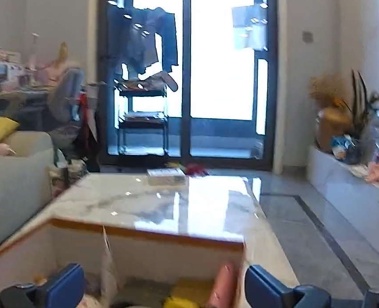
real distance the pink roll at <227, 286> to the box at <153, 235>: 0.13 m
the pink roll at <227, 286> distance to camera: 0.38 m
the box at <153, 235> z distance from camera: 0.45 m
camera range to the surface at <152, 12>: 3.08 m
deeper of the surface at <239, 157> and the surface at <89, 193>: the surface at <239, 157>
